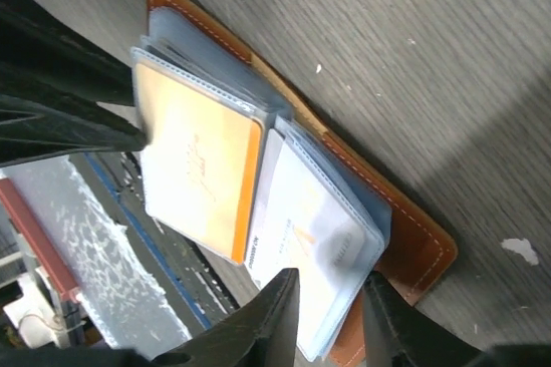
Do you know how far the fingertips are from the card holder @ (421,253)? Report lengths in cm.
3.4
